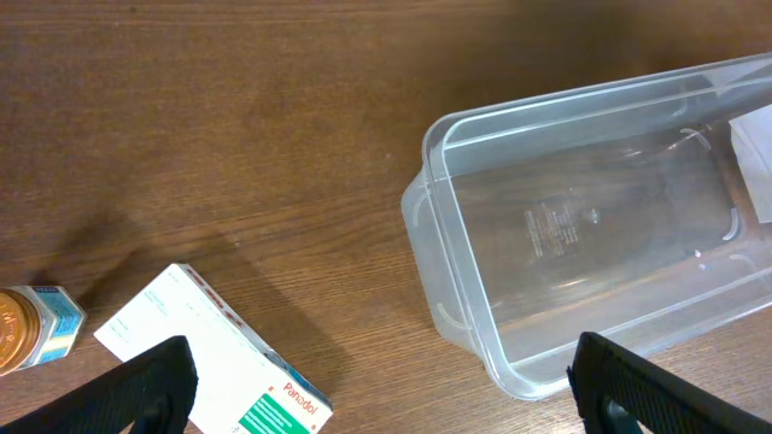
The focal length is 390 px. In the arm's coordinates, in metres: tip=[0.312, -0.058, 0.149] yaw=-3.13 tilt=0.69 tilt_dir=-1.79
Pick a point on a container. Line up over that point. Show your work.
Container: pixel (41, 314)
Going straight down, the gripper lands at: (336, 322)
Error right in the picture ~ -0.142 m
Error up in the picture ~ 0.005 m
Picture right, in the arm's axes = (cos(yaw), sin(yaw)) = (cos(-3.13), sin(-3.13)) = (-1.000, -0.012)
Picture up, in the arm's axes = (-sin(yaw), cos(yaw)) = (0.012, -1.000)
Move = error right * picture right + error up * picture up = -0.142 * (-1.000, -0.012) + 0.005 * (0.012, -1.000) = (0.142, -0.003) m
Goal = tip + move = (0.312, -0.058) + (0.142, -0.003) = (0.454, -0.061) m
Distance to move = sqrt(0.142**2 + (-0.003)**2) = 0.142 m
Already lined up (within 0.02 m)? 0.142 >= 0.02, so no
